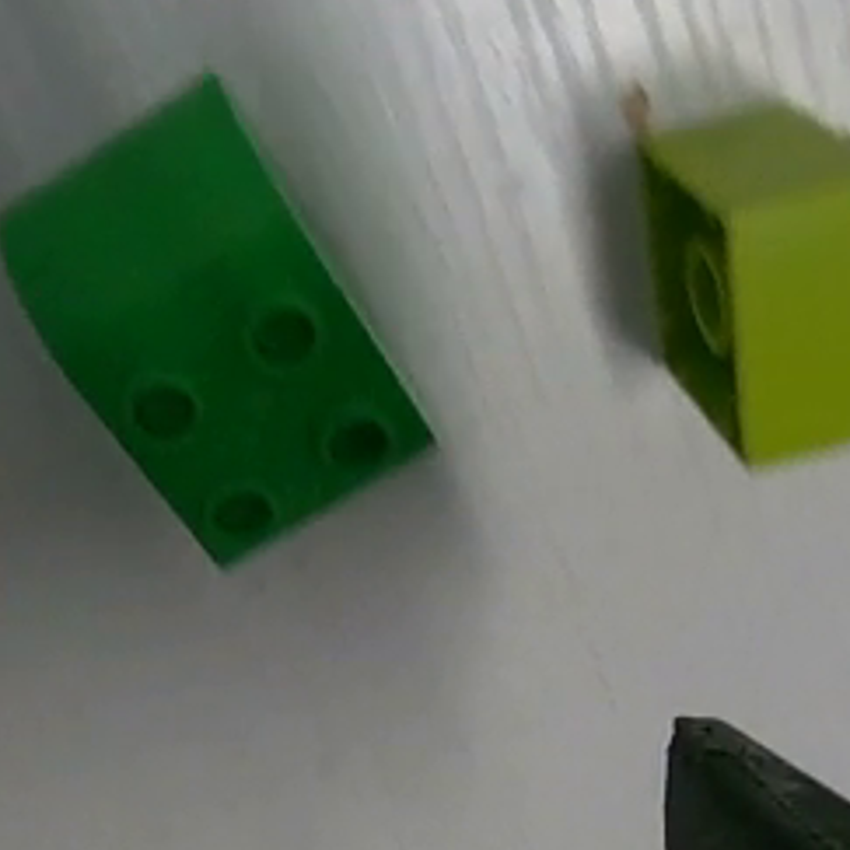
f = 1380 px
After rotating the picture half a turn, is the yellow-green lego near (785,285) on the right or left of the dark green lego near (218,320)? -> Left
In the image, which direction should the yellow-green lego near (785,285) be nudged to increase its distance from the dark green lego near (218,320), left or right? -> Right
